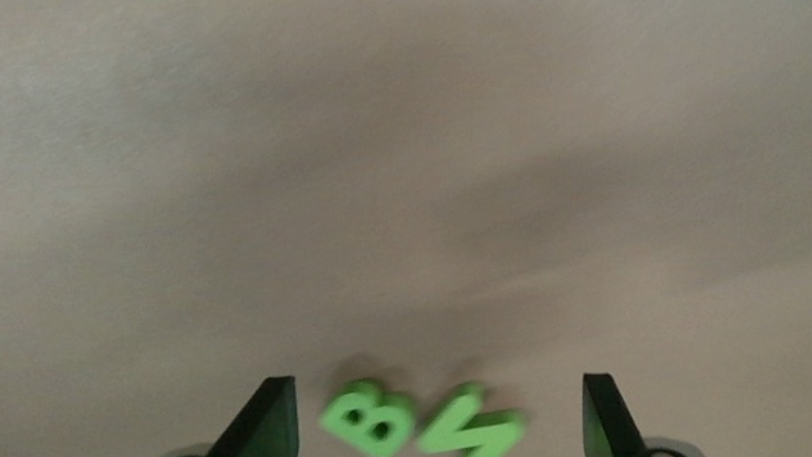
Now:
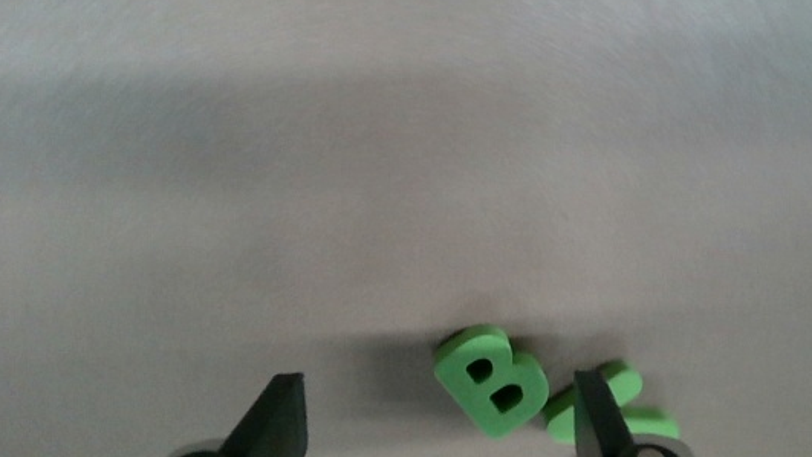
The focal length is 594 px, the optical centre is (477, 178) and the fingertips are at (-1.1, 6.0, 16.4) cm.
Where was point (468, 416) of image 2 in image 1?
[350, 448]
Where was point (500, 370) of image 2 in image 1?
[371, 413]
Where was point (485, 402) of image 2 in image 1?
[362, 438]
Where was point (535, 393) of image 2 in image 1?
[403, 426]
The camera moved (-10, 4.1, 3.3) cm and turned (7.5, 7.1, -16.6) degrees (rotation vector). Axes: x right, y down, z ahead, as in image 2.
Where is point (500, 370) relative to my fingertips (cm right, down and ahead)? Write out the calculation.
Match in image 1: (371, 413)
Lens distortion: small
Without the rotation = (371, 413) rotated by (-7.5, -7.1, 16.6) degrees = (203, 462)
Disparity in x = 203 - 500 = -297 px
Pixels from centre = 203 - 477 = -274 px
Depth = (focal length · move right - pixels from centre · move ahead) / disparity = (594 · (-10) - (-274) · 3.3) / (-297) = (-5940 - (-904.2)) / (-297) = -5035.8 / (-297) = 17.0 cm
Right of the camera = (x - centre x) · depth / focal length = (500 - 477) · 17.0 / 594 = 0.7 cm
Down from the camera = (y - centre y) · depth / focal length = (370 - 178) · 17.0 / 594 = 5.5 cm
From the fingertips = (right, down, depth) - fingertips = (0.7, 5.5, 17.0) - (-1.1, 6.0, 16.4) = (1.8, -0.5, 0.6) cm
Would closing now pinch that exact spot? maybe
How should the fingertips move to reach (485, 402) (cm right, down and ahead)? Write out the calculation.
Match in image 1: (362, 438)
Lens distortion: small
Without the rotation = (362, 438) rotated by (-7.5, -7.1, 16.6) degrees = (183, 488)
Disparity in x = 183 - 485 = -302 px
Pixels from centre = 183 - 477 = -294 px
Depth = (focal length · move right - pixels from centre · move ahead) / disparity = (594 · (-10) - (-294) · 3.3) / (-302) = (-5940 - (-970.2)) / (-302) = -4969.8 / (-302) = 16.5 cm
Right of the camera = (x - centre x) · depth / focal length = (485 - 477) · 16.5 / 594 = 0.2 cm
Down from the camera = (y - centre y) · depth / focal length = (402 - 178) · 16.5 / 594 = 6.2 cm
From the fingertips = (right, down, depth) - fingertips = (0.2, 6.2, 16.5) - (-1.1, 6.0, 16.4) = (1.3, 0.2, 0.1) cm
Would closing now pinch that exact spot? yes
